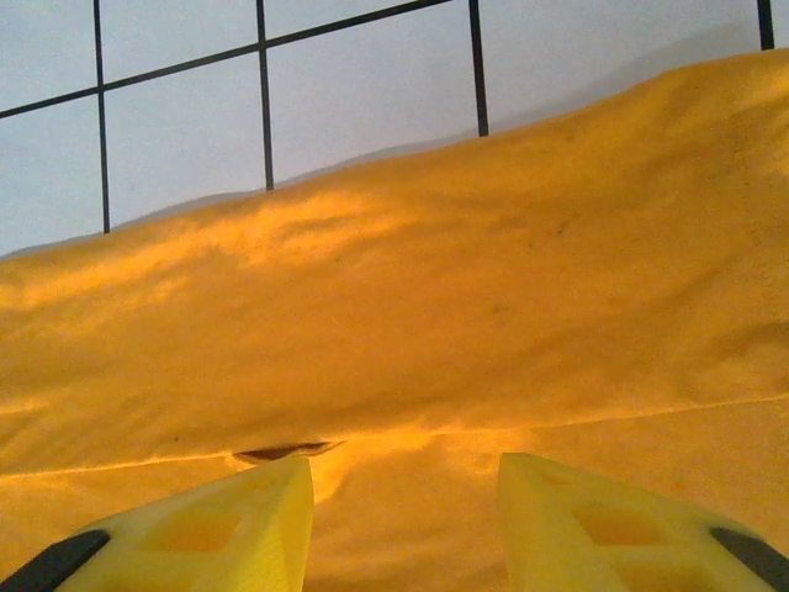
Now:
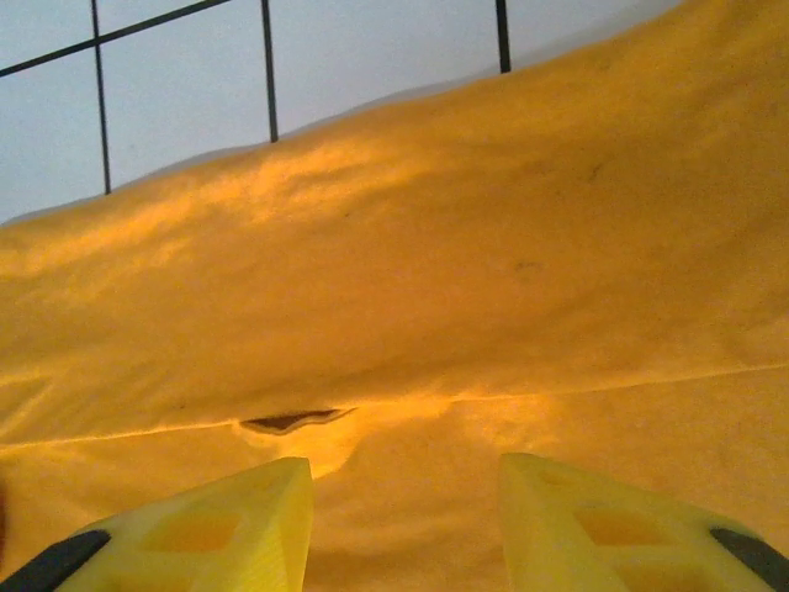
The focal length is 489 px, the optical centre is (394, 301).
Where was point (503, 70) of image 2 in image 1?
[481, 135]
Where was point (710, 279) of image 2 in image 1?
[664, 325]
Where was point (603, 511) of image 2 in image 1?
on the gripper
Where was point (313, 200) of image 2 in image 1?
[306, 245]
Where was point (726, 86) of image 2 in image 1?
[674, 158]
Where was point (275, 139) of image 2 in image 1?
[271, 188]
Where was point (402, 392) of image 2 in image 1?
[388, 426]
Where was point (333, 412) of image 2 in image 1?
[323, 445]
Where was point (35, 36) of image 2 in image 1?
[39, 81]
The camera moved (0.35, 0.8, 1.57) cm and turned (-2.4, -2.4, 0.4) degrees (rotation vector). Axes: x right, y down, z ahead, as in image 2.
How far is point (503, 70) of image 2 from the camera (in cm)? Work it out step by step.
Same point in image 1: (481, 135)
Lens distortion: small
Corrected for the turn = (481, 135) rotated by (2.4, 2.4, -0.4) degrees = (503, 110)
Shift in y = 110 − 70 = 40 px
Pixels from centre = 110 − 301 = -191 px
Depth = (focal length × move down − pixels from centre × move ahead) ÷ shift = (489 × 0.8 − (-191) × 1.57) ÷ 40 = (391.2 − (-299.87)) ÷ 40 = 691.07 ÷ 40 = 17.3 cm
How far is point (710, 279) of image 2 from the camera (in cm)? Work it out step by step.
Same point in image 1: (664, 325)
Lens distortion: small
Corrected for the turn = (664, 325) rotated by (2.4, 2.4, -0.4) degrees = (691, 303)
Shift in y = 303 − 279 = 24 px
Pixels from centre = 303 − 301 = 2 px
Depth = (focal length × move down − pixels from centre × move ahead) ÷ shift = (489 × 0.8 − 2 × 1.57) ÷ 24 = (391.2 − 3.14) ÷ 24 = 388.06 ÷ 24 = 16.2 cm
